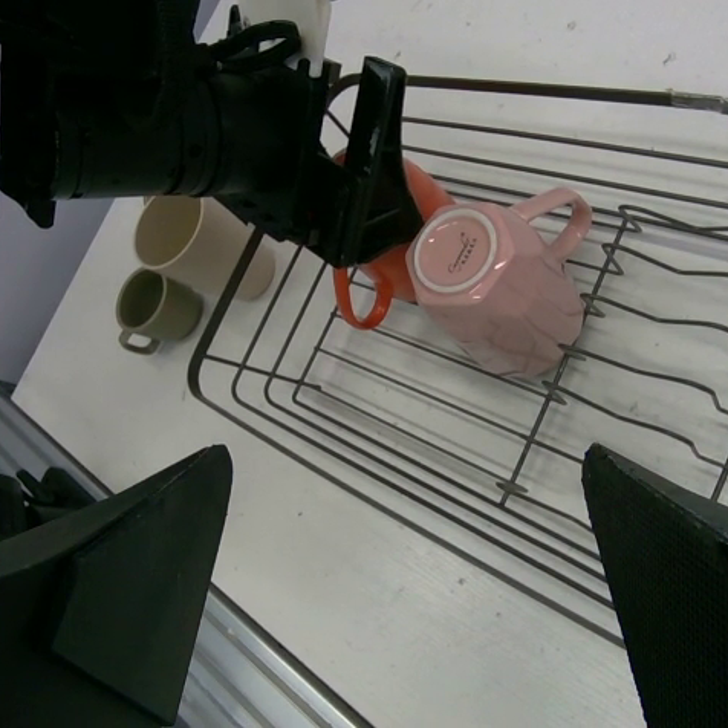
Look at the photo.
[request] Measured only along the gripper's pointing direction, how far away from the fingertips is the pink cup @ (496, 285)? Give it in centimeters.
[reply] 14.3 centimeters
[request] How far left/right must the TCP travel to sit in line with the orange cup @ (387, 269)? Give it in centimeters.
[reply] 1.3 centimeters left
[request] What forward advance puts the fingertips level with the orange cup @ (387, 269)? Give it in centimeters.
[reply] 23.2 centimeters
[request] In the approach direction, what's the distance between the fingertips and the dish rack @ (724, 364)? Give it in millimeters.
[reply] 151 millimeters
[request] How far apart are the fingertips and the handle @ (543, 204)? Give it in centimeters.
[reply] 23.8 centimeters
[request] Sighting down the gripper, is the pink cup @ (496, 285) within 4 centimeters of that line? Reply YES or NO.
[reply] NO
